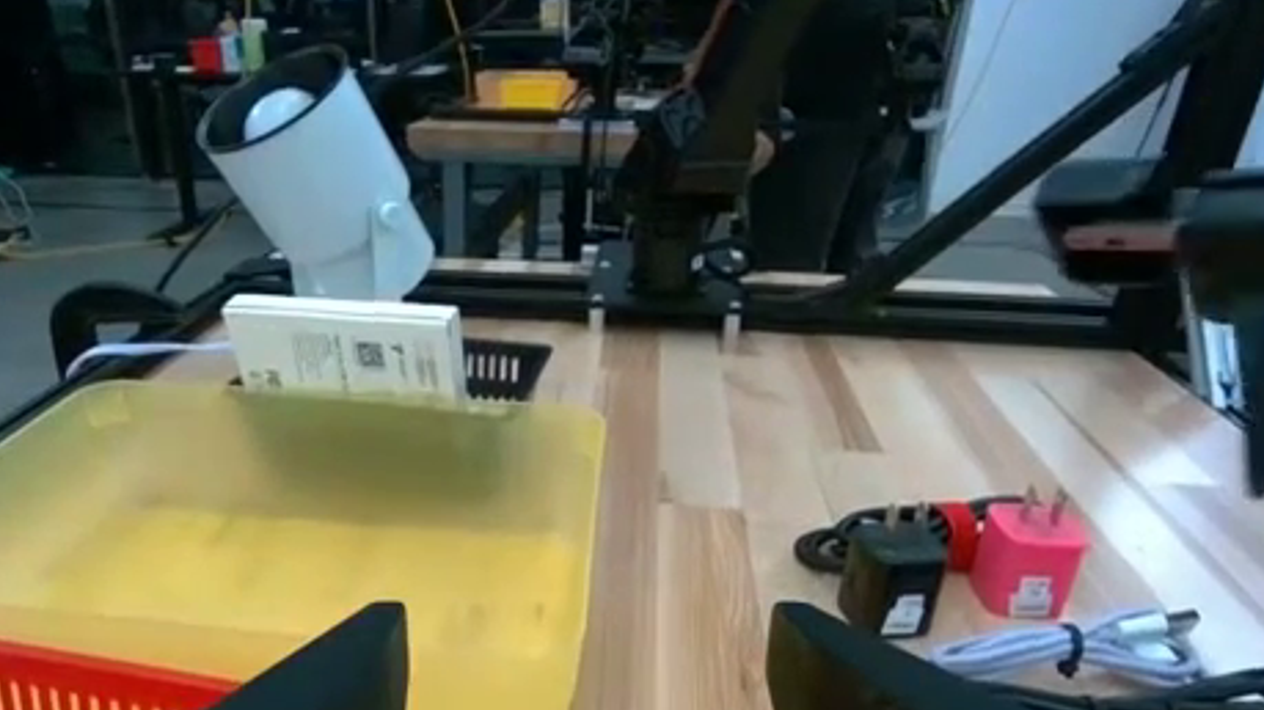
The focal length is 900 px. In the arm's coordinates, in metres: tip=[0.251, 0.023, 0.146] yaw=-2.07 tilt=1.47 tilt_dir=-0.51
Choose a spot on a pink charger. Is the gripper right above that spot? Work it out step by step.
Pink charger: pixel (1031, 560)
Going straight down, the gripper lands: below the picture
Gap right in the picture ≈ 0.210 m
Gap up in the picture ≈ 0.235 m
Picture right, in the arm's axes = (cos(yaw), sin(yaw)) = (cos(-2.07), sin(-2.07)) = (-0.479, -0.878)
Picture up, in the arm's axes = (-sin(yaw), cos(yaw)) = (0.878, -0.479)
Move = gap right × picture right + gap up × picture up = 0.210 × (-0.479, -0.878) + 0.235 × (0.878, -0.479) = (0.106, -0.297) m
Target = tip + move = (0.251, 0.023) + (0.106, -0.297) = (0.357, -0.274) m
Distance to move = √(0.106² + (-0.297)²) = 0.315 m
Lined up (within 0.02 m)? 0.315 ≥ 0.02, so no
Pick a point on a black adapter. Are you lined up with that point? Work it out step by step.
Black adapter: pixel (896, 573)
Going straight down, the gripper lands: below the picture
Gap right in the picture ≈ 0.144 m
Gap up in the picture ≈ 0.215 m
Picture right, in the arm's axes = (cos(yaw), sin(yaw)) = (cos(-2.07), sin(-2.07)) = (-0.479, -0.878)
Picture up, in the arm's axes = (-sin(yaw), cos(yaw)) = (0.878, -0.479)
Move = gap right × picture right + gap up × picture up = 0.144 × (-0.479, -0.878) + 0.215 × (0.878, -0.479) = (0.120, -0.229) m
Target = tip + move = (0.251, 0.023) + (0.120, -0.229) = (0.371, -0.206) m
Distance to move = √(0.120² + (-0.229)²) = 0.259 m
Lined up (within 0.02 m)? 0.259 ≥ 0.02, so no
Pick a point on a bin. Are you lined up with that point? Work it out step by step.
Bin: pixel (37, 551)
Going straight down, the gripper lands: below the picture
Gap right in the picture ≈ -0.223 m
Gap up in the picture ≈ 0.258 m
Picture right, in the arm's axes = (cos(yaw), sin(yaw)) = (cos(-2.07), sin(-2.07)) = (-0.479, -0.878)
Picture up, in the arm's axes = (-sin(yaw), cos(yaw)) = (0.878, -0.479)
Move = gap right × picture right + gap up × picture up = -0.223 × (-0.479, -0.878) + 0.258 × (0.878, -0.479) = (0.333, 0.072) m
Target = tip + move = (0.251, 0.023) + (0.333, 0.072) = (0.584, 0.095) m
Distance to move = √(0.333² + 0.072²) = 0.341 m
Lined up (within 0.02 m)? 0.341 ≥ 0.02, so no
